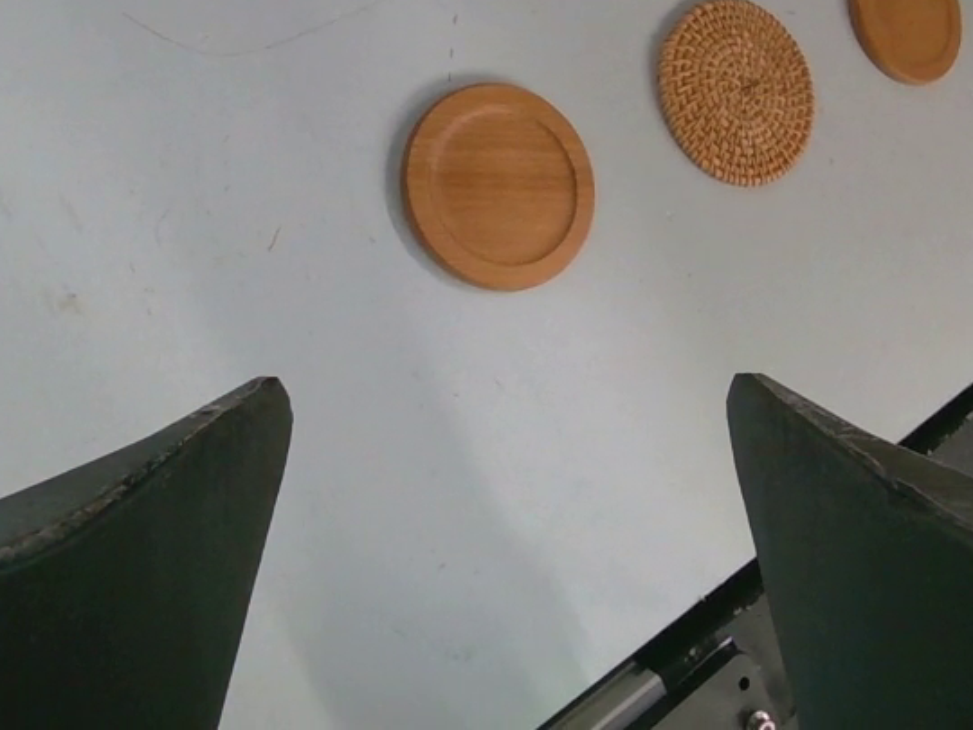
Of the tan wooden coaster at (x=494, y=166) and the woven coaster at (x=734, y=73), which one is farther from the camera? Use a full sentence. Of the woven coaster at (x=734, y=73) and the tan wooden coaster at (x=494, y=166), the more remote from the camera is the woven coaster.
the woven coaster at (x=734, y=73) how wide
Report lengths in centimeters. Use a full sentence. In reality, the woven coaster at (x=734, y=73) is 9.3 cm wide.
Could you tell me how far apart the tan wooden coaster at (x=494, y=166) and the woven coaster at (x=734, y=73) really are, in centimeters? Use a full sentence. The tan wooden coaster at (x=494, y=166) and the woven coaster at (x=734, y=73) sit about 14.8 cm from each other.
